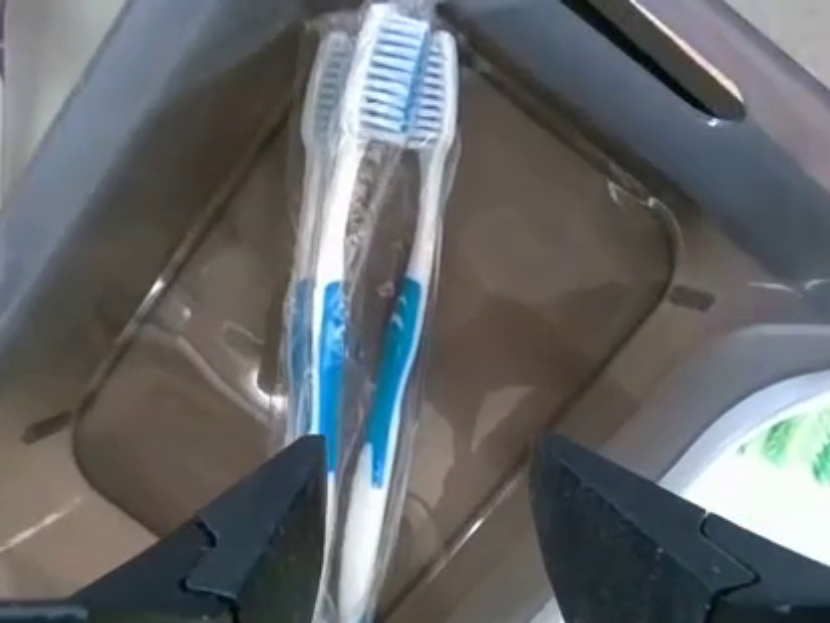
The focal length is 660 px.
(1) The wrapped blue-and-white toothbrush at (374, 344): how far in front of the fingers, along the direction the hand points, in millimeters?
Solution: 75 millimeters in the pointing direction.
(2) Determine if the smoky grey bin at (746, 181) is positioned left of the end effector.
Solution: No.
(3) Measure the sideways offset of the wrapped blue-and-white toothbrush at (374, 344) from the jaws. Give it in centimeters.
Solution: Maybe 1.2 centimeters left.
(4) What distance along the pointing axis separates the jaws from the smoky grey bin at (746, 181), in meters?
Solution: Something like 0.043 meters.
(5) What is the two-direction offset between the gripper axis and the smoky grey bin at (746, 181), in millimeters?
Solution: It's 66 millimeters right and 42 millimeters up in the gripper's frame.
